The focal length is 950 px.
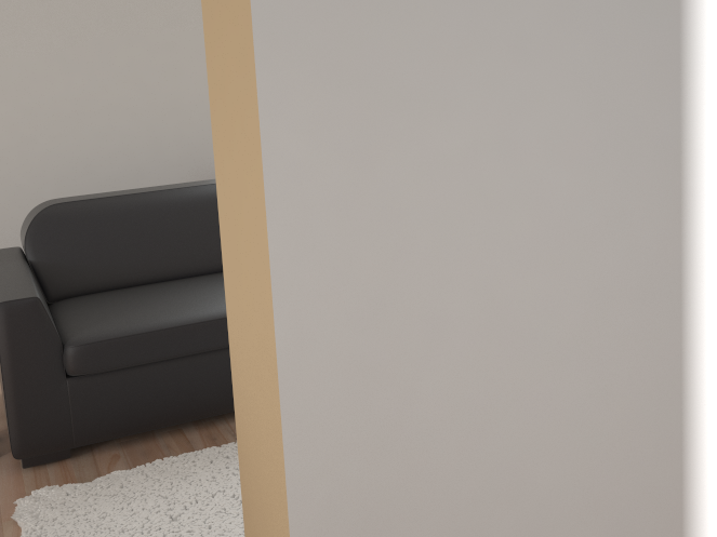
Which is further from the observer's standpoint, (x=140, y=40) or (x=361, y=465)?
(x=140, y=40)

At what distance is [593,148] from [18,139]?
160 inches

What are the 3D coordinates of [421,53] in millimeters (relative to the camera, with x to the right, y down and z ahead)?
(85, -293, 1275)

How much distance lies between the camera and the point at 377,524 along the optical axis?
4.64ft

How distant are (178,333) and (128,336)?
187 millimetres

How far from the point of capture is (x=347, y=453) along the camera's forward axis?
137cm

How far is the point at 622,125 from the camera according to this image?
4.70 feet

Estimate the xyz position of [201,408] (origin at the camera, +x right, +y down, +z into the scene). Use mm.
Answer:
(-610, 542, 3840)

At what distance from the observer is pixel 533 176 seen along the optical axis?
54.7 inches

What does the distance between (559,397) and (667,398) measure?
22 cm

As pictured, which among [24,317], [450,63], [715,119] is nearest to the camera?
[450,63]

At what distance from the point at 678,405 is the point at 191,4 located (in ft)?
13.4

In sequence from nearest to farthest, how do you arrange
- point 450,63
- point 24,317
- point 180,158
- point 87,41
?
point 450,63 → point 24,317 → point 87,41 → point 180,158

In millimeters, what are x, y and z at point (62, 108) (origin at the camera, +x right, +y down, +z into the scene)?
(-1526, -826, 4913)

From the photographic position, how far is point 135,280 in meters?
4.18

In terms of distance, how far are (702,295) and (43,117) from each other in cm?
405

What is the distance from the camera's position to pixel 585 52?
4.52ft

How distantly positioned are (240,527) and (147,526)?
0.30 m

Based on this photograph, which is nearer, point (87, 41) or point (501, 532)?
point (501, 532)

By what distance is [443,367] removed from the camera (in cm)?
140

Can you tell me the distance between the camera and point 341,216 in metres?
1.28

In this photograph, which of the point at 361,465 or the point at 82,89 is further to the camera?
the point at 82,89

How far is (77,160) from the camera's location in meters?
5.00
